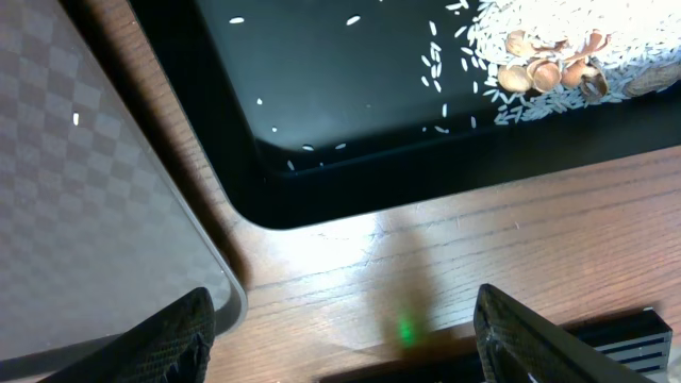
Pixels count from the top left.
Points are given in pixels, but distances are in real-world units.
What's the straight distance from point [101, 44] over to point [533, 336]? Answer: 8.4in
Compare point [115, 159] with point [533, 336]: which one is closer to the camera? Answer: point [533, 336]
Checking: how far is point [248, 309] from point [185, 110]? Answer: 6.3in
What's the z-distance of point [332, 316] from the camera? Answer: 11.0in
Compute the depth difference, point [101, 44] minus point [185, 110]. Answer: 1.0in
